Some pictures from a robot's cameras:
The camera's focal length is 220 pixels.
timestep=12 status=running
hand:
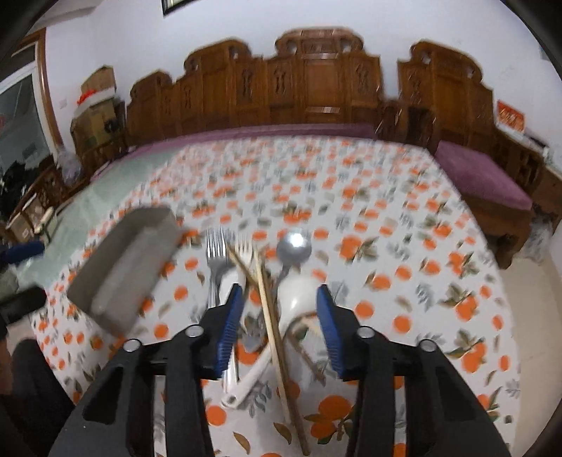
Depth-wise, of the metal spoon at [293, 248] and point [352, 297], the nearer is point [352, 297].
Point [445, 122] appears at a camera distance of 33.5 in.
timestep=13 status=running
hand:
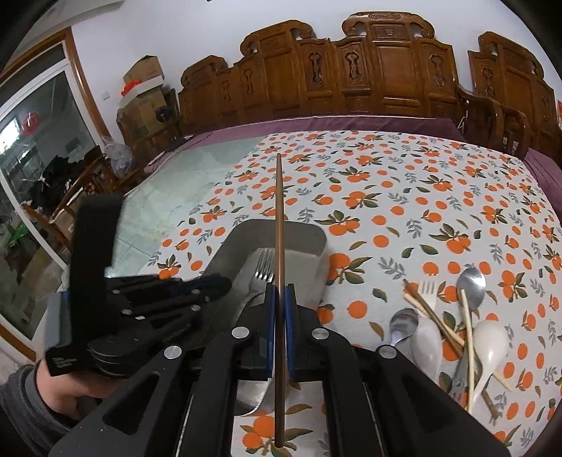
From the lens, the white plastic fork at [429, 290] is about 7.7 in away.
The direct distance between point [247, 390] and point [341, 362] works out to 6.6 in.
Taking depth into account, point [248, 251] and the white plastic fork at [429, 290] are 9.4 in apart.
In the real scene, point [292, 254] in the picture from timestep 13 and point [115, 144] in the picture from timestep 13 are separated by 79.3 in, point to point.
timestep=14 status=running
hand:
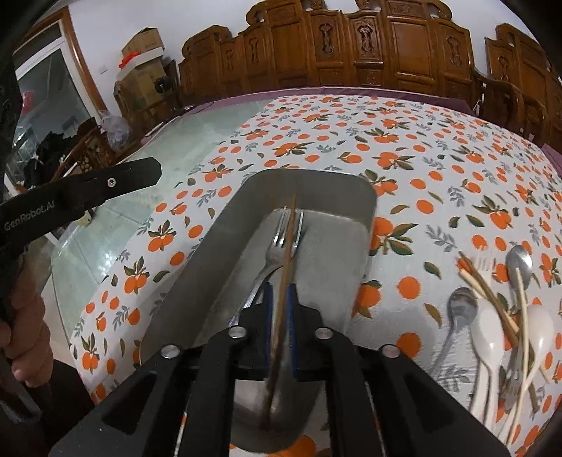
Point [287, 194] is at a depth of 8.7 in.
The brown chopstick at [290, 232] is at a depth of 8.1 in.
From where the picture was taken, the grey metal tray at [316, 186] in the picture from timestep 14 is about 7.9 in away.
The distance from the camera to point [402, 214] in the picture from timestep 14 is 7.9 in.
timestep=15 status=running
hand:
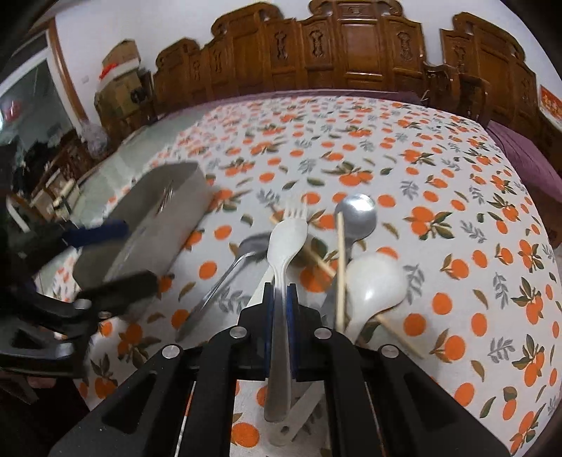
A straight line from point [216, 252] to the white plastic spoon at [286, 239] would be 3.7 in long.
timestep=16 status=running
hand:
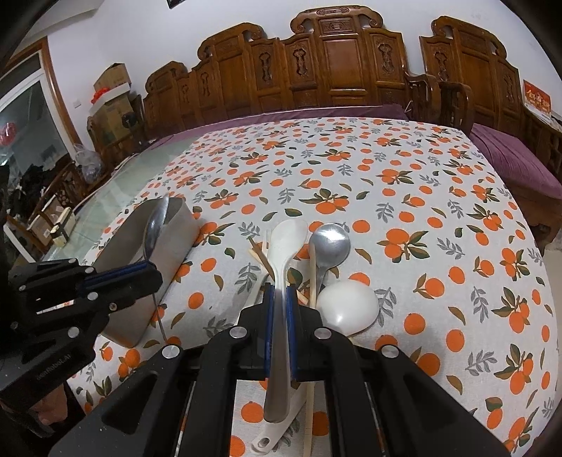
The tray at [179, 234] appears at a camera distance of 10.0 in.
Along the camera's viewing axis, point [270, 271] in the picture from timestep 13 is 10.7 in out.
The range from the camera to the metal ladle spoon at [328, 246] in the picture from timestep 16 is 8.3 in.
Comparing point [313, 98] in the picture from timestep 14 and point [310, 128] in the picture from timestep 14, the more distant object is point [313, 98] in the picture from timestep 14.
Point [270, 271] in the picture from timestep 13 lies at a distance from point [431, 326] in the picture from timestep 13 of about 7.9 in.
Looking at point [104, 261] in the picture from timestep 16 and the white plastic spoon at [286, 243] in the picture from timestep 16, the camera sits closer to the white plastic spoon at [286, 243] in the picture from timestep 16.
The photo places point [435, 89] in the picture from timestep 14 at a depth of 26.3 in.
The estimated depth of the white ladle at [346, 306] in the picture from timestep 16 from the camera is 6.3 in.
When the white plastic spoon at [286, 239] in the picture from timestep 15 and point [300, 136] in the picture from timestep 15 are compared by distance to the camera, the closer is the white plastic spoon at [286, 239] in the picture from timestep 15.
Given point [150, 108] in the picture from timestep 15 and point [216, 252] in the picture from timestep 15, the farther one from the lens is point [150, 108] in the picture from timestep 15.
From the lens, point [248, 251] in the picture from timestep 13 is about 11.7 in away.
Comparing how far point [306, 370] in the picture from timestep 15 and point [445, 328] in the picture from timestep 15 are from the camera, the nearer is point [306, 370] in the picture from timestep 15.
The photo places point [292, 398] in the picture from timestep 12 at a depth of 5.9 in.
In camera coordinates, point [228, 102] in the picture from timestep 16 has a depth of 48.2 in.
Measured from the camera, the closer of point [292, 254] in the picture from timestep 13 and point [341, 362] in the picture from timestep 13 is point [341, 362] in the picture from timestep 13.
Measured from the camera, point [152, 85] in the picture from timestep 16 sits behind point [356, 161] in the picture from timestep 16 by 38.3 in.
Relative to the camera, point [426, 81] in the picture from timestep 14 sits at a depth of 26.5 in.
